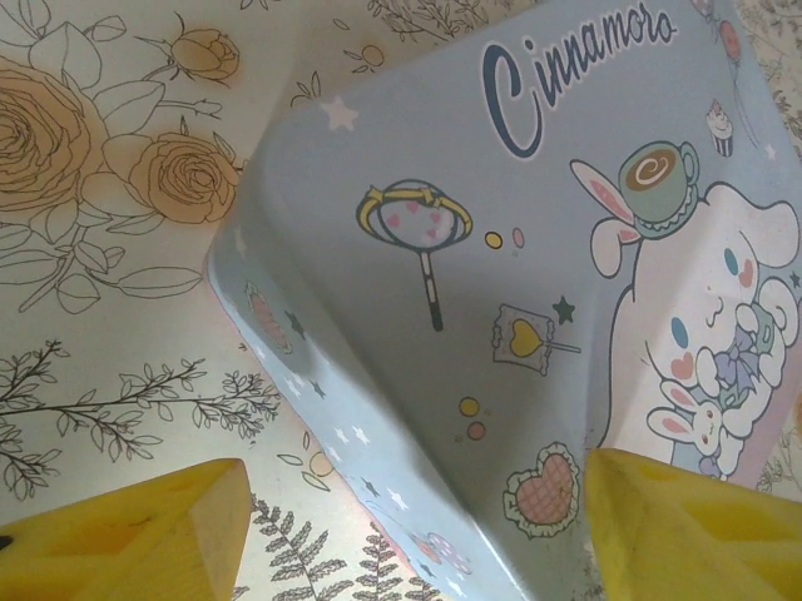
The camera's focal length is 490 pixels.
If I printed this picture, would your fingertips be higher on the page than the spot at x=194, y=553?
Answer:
Yes.
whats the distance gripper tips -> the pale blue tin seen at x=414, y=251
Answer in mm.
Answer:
The pale blue tin seen at x=414, y=251 is 44 mm away.
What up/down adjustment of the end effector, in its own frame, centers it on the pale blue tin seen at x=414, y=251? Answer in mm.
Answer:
In the end effector's frame, the vertical correction needed to align with the pale blue tin seen at x=414, y=251 is 43 mm up.
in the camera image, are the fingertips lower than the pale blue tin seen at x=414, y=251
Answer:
Yes.
